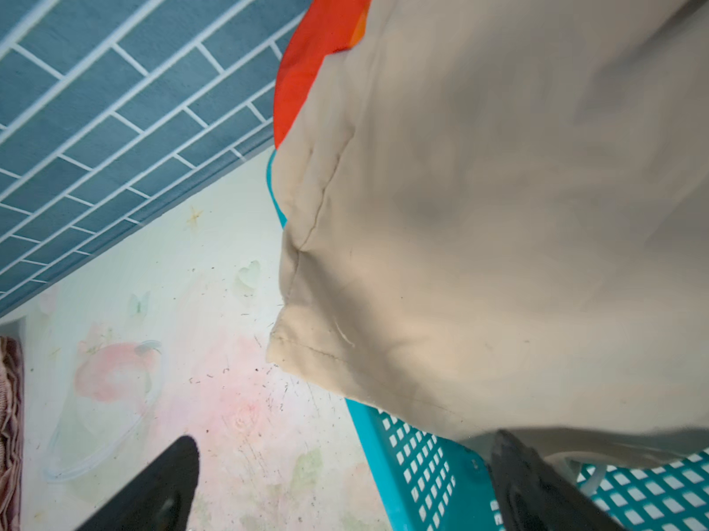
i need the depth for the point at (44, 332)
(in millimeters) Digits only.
485

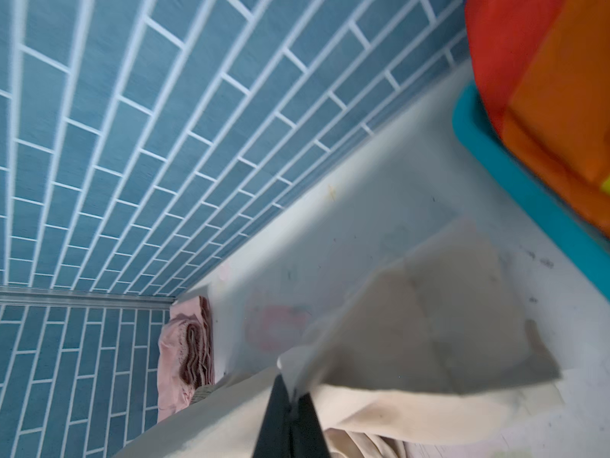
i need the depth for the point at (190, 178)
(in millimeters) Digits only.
418

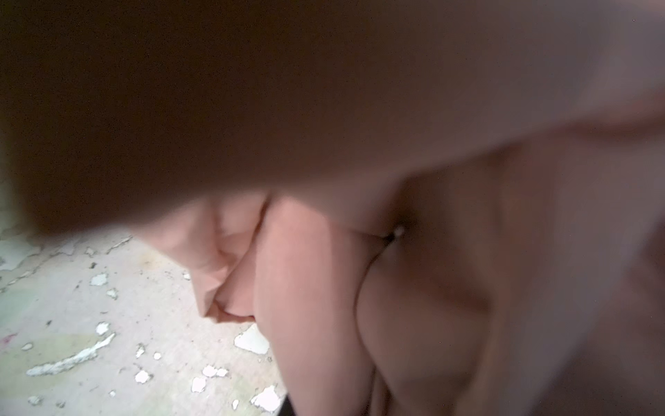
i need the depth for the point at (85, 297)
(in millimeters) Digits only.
133

